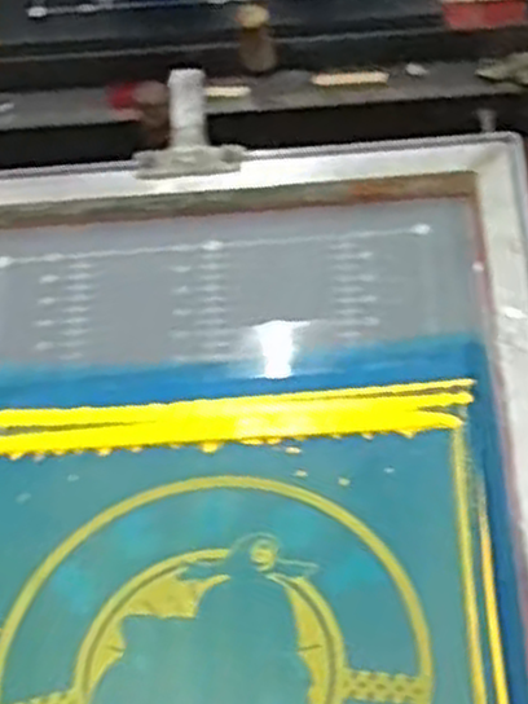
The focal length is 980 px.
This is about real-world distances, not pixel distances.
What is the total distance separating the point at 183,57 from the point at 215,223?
0.159 m

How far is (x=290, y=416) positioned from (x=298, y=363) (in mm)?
50

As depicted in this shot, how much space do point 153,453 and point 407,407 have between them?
0.178 metres

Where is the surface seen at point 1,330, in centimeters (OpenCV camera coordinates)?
(-18.9, -1.3, 75.0)

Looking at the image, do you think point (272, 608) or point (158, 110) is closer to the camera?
point (272, 608)

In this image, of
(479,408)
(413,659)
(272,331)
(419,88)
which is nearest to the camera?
(413,659)

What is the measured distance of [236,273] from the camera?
2.482 feet

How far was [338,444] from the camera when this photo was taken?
0.665m

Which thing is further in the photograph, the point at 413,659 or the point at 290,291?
the point at 290,291

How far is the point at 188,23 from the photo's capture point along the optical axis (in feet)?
3.083

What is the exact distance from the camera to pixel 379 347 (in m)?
0.708

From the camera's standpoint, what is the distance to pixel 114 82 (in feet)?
2.975

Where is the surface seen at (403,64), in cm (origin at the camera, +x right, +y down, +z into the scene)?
(12.2, -24.5, 86.9)

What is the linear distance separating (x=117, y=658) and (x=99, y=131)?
0.444 metres

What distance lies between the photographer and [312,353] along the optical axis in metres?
0.715

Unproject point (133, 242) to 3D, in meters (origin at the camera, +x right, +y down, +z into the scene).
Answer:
(-0.097, -0.081, 0.784)

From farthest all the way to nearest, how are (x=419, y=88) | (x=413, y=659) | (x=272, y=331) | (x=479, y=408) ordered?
1. (x=419, y=88)
2. (x=272, y=331)
3. (x=479, y=408)
4. (x=413, y=659)

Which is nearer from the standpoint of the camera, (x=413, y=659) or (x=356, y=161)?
(x=413, y=659)

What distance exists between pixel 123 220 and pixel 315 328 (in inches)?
7.14

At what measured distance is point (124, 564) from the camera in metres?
0.634

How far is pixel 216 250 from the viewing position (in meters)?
0.769

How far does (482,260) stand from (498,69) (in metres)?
0.209

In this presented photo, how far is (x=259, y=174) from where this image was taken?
0.797m
